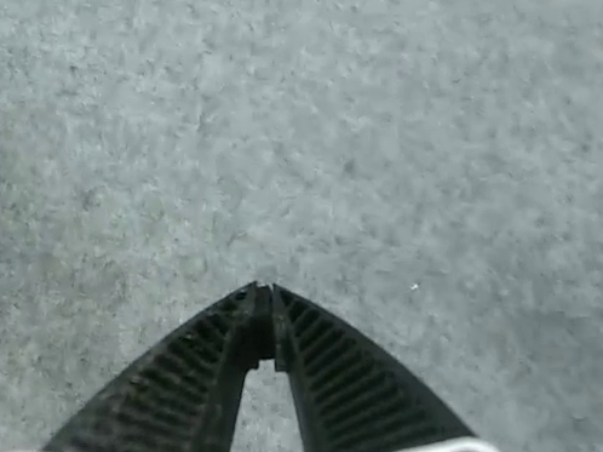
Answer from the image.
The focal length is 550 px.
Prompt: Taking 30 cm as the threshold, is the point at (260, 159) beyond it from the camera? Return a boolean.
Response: false

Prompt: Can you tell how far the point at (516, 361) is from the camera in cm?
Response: 24.7

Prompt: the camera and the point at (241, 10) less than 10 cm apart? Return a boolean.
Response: false

